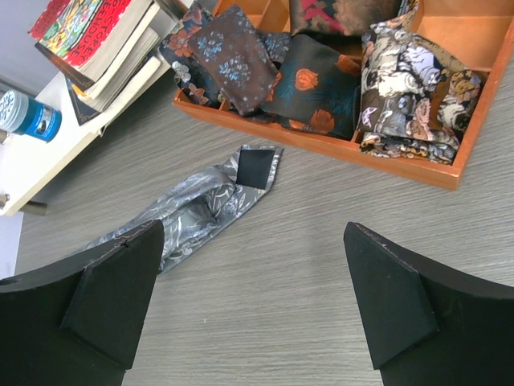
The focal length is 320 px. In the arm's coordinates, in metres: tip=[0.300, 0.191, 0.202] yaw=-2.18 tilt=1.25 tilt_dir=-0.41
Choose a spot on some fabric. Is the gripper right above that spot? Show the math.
Fabric: at (315, 94)
Going straight down, the gripper lands at: (356, 264)
Gap right in the image ≈ 0.002 m
Gap up in the image ≈ 0.134 m
Image right, in the arm's axes = (cos(yaw), sin(yaw)) = (cos(-2.18), sin(-2.18)) = (-0.572, -0.820)
Image up, in the arm's axes = (-sin(yaw), cos(yaw)) = (0.820, -0.572)
Move = gap right * image right + gap up * image up = 0.002 * (-0.572, -0.820) + 0.134 * (0.820, -0.572) = (0.109, -0.078) m
Goal = tip + move = (0.300, 0.191) + (0.109, -0.078) = (0.409, 0.113) m
Distance to move = sqrt(0.109^2 + (-0.078)^2) = 0.134 m
Lined up (within 0.02 m)? 0.134 >= 0.02, so no
